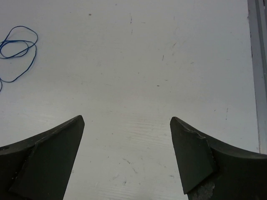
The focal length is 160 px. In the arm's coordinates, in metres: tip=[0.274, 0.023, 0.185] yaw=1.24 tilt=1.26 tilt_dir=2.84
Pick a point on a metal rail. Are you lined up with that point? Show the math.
Metal rail: pixel (258, 62)
Going straight down, the gripper lands at: (138, 143)
Offset right in the image ≈ 0.256 m
Offset up in the image ≈ 0.167 m
Image right, in the arm's axes = (cos(yaw), sin(yaw)) = (cos(1.24), sin(1.24)) = (0.325, 0.946)
Image up, in the arm's axes = (-sin(yaw), cos(yaw)) = (-0.946, 0.325)
Move = offset right * image right + offset up * image up = 0.256 * (0.325, 0.946) + 0.167 * (-0.946, 0.325) = (-0.075, 0.296) m
Target = tip + move = (0.274, 0.023) + (-0.075, 0.296) = (0.199, 0.319) m
Length of the move = sqrt((-0.075)^2 + 0.296^2) = 0.305 m
Lined up (within 0.02 m)? 0.305 >= 0.02, so no
